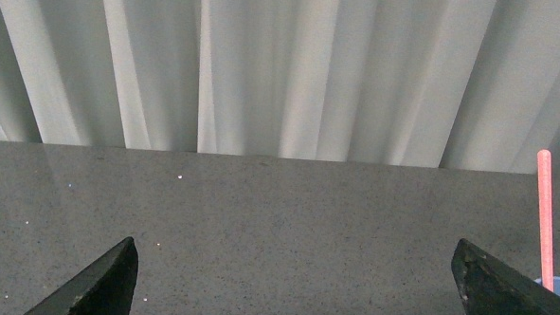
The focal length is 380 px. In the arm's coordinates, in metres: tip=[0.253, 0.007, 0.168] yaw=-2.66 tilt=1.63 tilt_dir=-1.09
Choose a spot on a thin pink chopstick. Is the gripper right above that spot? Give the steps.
Thin pink chopstick: at (544, 157)
Going straight down, the gripper lands: below the picture
Offset right in the picture ≈ 0.218 m
Offset up in the picture ≈ 0.183 m
Picture right, in the arm's axes = (cos(yaw), sin(yaw)) = (cos(-2.66), sin(-2.66)) = (-0.886, -0.463)
Picture up, in the arm's axes = (-sin(yaw), cos(yaw)) = (0.463, -0.886)
Move = offset right * picture right + offset up * picture up = 0.218 * (-0.886, -0.463) + 0.183 * (0.463, -0.886) = (-0.108, -0.263) m
New position = tip + move = (0.253, 0.007) + (-0.108, -0.263) = (0.145, -0.256) m
Distance to move = sqrt((-0.108)^2 + (-0.263)^2) = 0.284 m
Lined up (within 0.02 m)? 0.284 >= 0.02, so no
